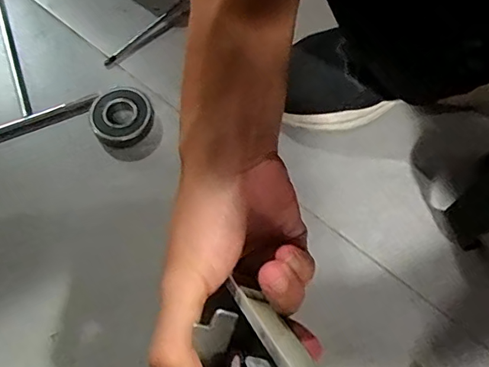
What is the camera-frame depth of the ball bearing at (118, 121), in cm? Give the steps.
Edges: (89, 117), (155, 116)
Physical span across the line of sight ≈ 6.5 cm
Apparent span = √((155 − 89)² + (117 − 116)²) = 66 px
Focal length ≈ 480 px
Distance from the camera = focal length × physical span / apparent span = 480 × 6.5 / 66 = 47.3 cm
